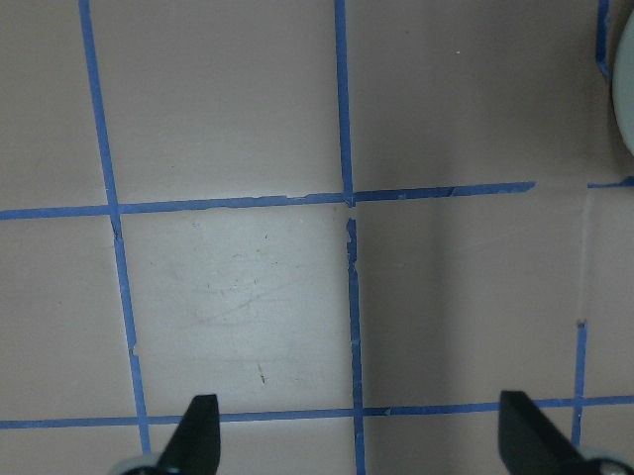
What is the true 3D distance from the spot at pixel <164, 128> to the spot at pixel <34, 58>? about 137 mm
Guess how far the spot at pixel <209, 72> is from the lens. about 434 mm
How far from the spot at pixel <592, 340> is the spot at pixel <451, 347>? about 149 mm
Say the depth of the spot at pixel <42, 333>. about 489 mm
the depth at the spot at pixel <592, 340>? about 483 mm
Measure the straight-line distance from the spot at pixel <429, 202> to the spot at pixel <42, 333>. about 429 mm
I want to know how far the spot at pixel <164, 128> is from the camera. about 445 mm
